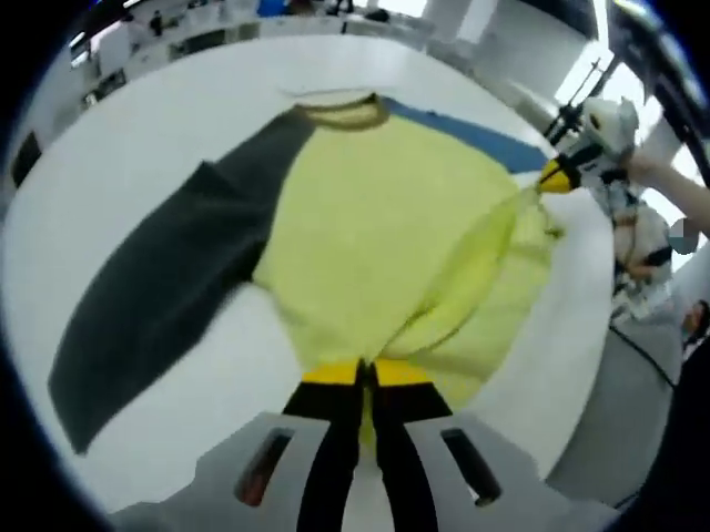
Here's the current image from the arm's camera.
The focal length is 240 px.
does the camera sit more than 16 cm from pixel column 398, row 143 Yes.
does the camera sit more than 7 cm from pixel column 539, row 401 Yes.
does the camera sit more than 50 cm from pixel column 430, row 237 No.
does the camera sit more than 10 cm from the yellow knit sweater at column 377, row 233 Yes.
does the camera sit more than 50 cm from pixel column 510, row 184 No.
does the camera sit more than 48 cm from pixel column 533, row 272 No.
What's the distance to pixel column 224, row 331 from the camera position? Looking through the camera, pixel column 224, row 331 is about 12.6 cm away.
